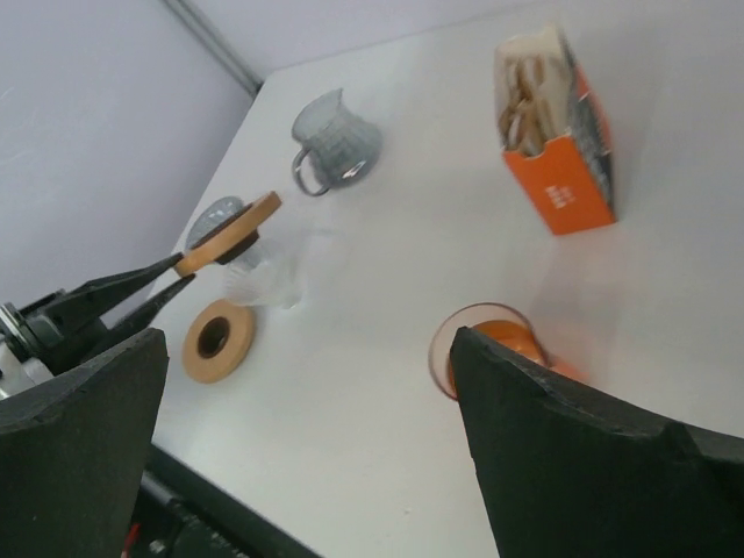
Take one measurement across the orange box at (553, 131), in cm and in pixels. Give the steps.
True size ≈ 17.4 cm
Endpoints: (532, 36), (575, 230)
Apparent size = sqrt((575 - 532)^2 + (230 - 36)^2) = 199 px
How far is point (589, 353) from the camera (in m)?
0.40
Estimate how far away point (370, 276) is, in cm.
58.4
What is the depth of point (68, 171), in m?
0.82
